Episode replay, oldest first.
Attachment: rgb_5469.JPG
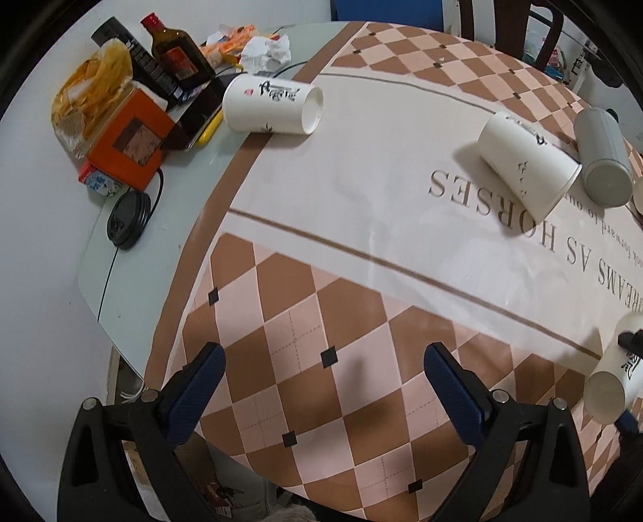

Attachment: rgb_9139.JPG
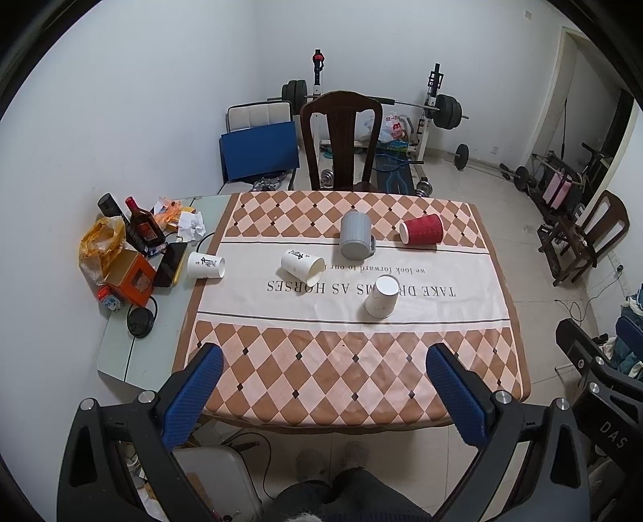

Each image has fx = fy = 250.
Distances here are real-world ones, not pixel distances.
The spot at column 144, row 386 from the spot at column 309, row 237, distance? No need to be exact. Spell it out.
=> sixty centimetres
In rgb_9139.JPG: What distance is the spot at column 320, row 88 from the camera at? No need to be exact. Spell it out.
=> one hundred sixty-three centimetres
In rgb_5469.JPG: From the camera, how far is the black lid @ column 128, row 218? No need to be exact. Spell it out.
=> twenty-five centimetres
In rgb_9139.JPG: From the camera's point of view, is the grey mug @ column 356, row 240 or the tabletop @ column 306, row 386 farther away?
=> the grey mug
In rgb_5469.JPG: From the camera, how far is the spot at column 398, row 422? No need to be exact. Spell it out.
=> sixteen centimetres
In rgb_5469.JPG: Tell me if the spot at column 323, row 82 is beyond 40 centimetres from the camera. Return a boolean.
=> false
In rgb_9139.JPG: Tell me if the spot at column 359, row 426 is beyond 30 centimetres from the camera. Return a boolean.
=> true
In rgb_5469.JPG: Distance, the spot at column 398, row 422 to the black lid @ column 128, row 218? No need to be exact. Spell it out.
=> thirty-eight centimetres
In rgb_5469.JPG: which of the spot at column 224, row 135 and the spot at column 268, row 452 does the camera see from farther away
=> the spot at column 224, row 135
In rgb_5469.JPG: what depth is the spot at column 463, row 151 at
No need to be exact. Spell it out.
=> nineteen centimetres
